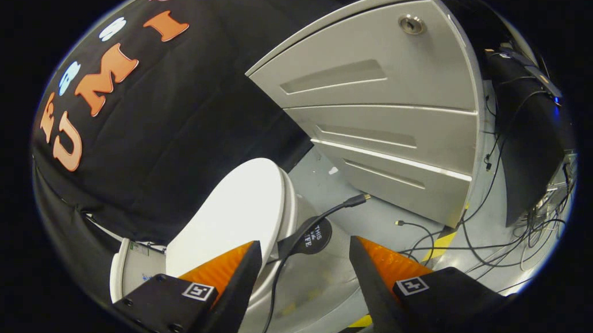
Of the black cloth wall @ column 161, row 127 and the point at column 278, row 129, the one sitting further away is the point at column 278, row 129.
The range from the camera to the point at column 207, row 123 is 909 millimetres.
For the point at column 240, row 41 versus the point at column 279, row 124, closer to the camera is the point at column 240, row 41.
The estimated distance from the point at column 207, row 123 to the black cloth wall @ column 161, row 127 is 263 millimetres.
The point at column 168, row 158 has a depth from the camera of 862 millimetres.
